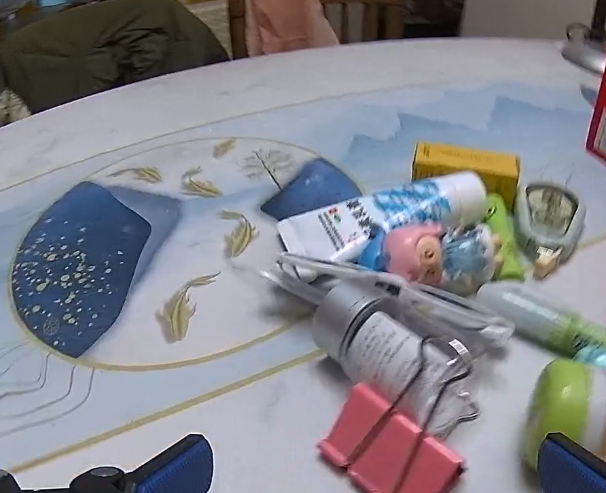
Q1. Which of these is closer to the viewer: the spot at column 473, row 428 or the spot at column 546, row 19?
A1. the spot at column 473, row 428

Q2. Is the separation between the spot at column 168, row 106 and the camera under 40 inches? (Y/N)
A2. Y

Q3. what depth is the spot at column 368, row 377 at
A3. 7.5 inches

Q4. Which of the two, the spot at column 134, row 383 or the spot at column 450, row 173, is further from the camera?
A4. the spot at column 450, row 173

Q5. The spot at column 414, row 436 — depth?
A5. 6.6 inches

